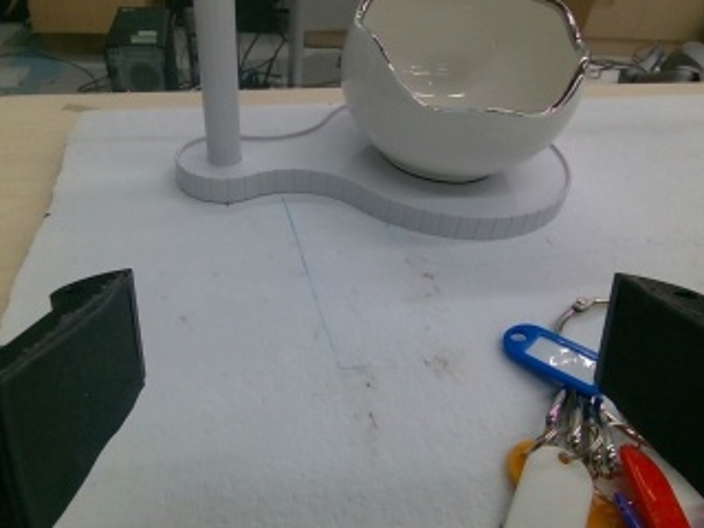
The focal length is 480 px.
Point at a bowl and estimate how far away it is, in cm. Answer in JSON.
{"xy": [465, 71], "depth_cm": 31.6}
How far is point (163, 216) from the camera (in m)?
0.265
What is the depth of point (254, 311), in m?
0.217
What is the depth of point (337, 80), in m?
2.055
